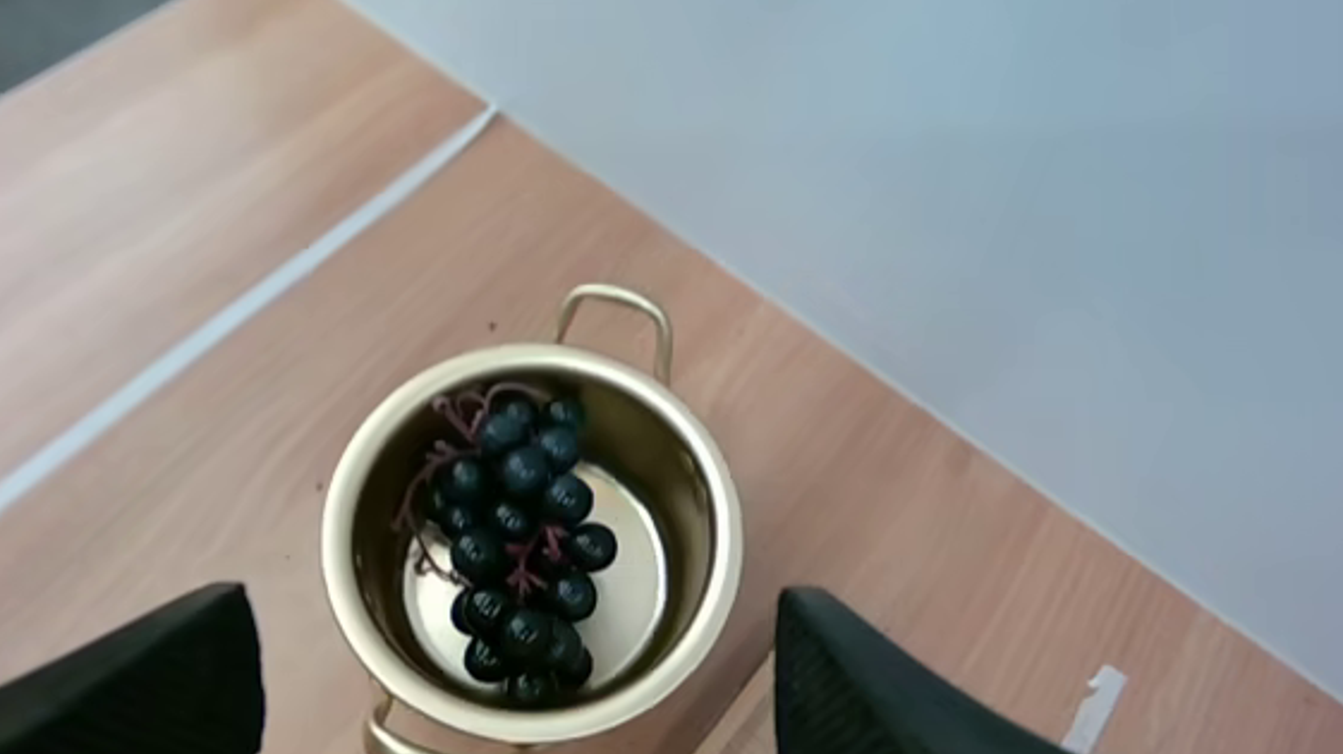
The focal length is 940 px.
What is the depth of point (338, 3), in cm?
61.4
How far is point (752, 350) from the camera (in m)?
0.504
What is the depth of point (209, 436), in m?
0.455
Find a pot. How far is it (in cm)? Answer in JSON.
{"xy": [654, 470], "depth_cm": 42.7}
